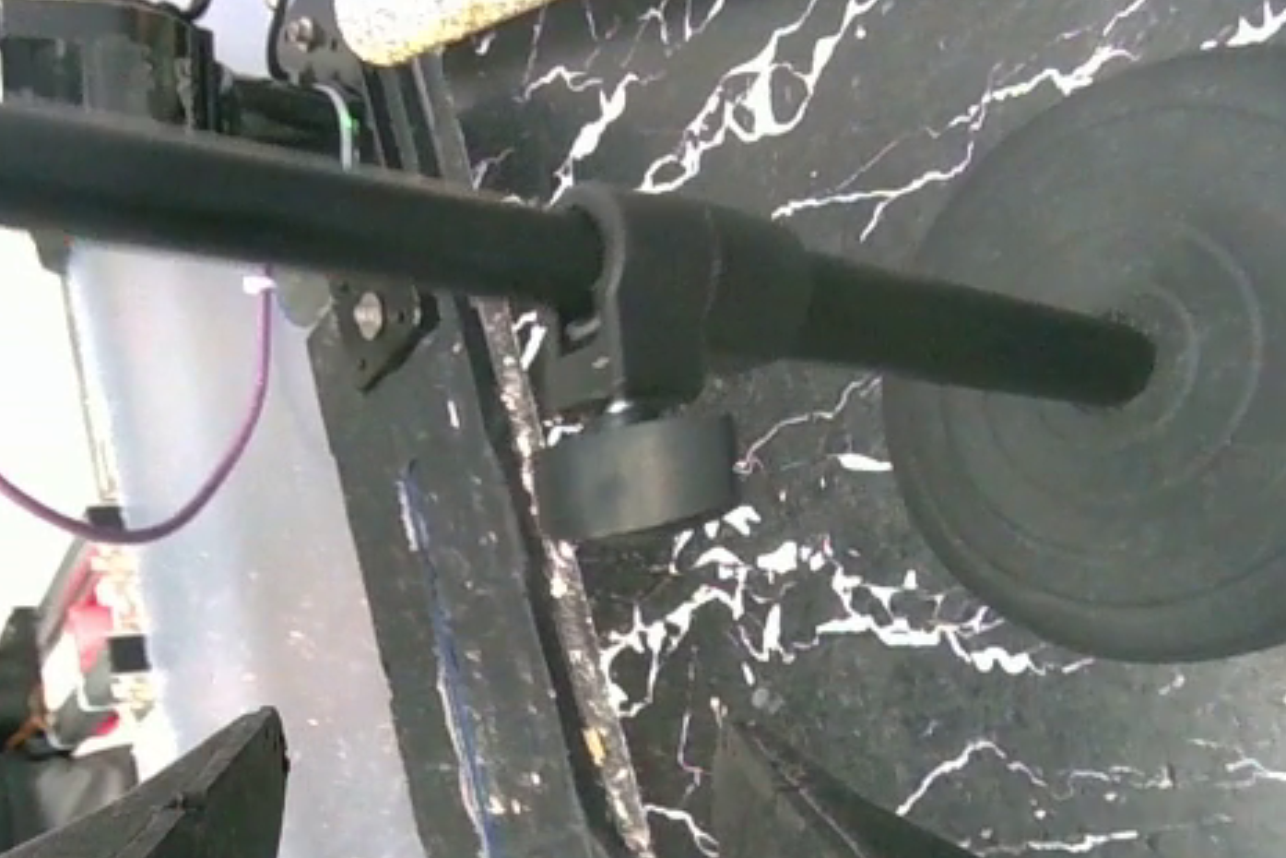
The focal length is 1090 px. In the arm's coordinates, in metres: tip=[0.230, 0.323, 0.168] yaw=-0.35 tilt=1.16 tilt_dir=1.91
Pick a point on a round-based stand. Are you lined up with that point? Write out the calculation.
Round-based stand: at (1198, 197)
Going straight down, the gripper lands at: (1074, 657)
Gap right in the picture ≈ 0.023 m
Gap up in the picture ≈ 0.091 m
Picture right, in the arm's axes = (cos(yaw), sin(yaw)) = (cos(-0.35), sin(-0.35)) = (0.939, -0.343)
Picture up, in the arm's axes = (-sin(yaw), cos(yaw)) = (0.343, 0.939)
Move = gap right × picture right + gap up × picture up = 0.023 × (0.939, -0.343) + 0.091 × (0.343, 0.939) = (0.053, 0.078) m
Goal = tip + move = (0.230, 0.323) + (0.053, 0.078) = (0.283, 0.401) m
Distance to move = √(0.053² + 0.078²) = 0.094 m
Lined up (within 0.02 m)? 0.094 ≥ 0.02, so no
